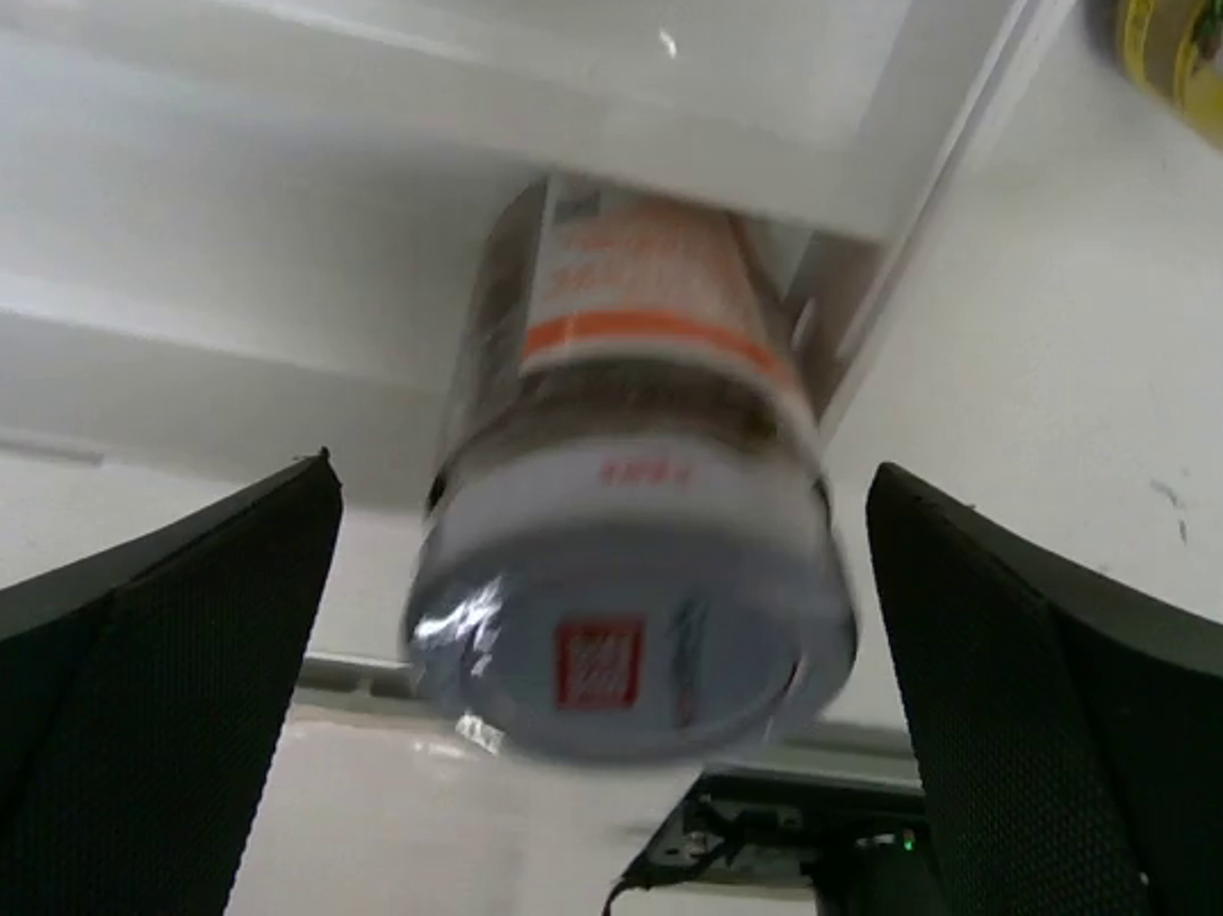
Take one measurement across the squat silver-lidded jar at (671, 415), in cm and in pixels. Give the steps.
Actual size ≈ 9.3 cm
Edge pixels: (605, 765), (711, 208)
Apparent size = sqrt((711 - 605)^2 + (765 - 208)^2) = 567 px
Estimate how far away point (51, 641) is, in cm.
7.8
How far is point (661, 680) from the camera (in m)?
0.121
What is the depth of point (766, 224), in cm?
18.8
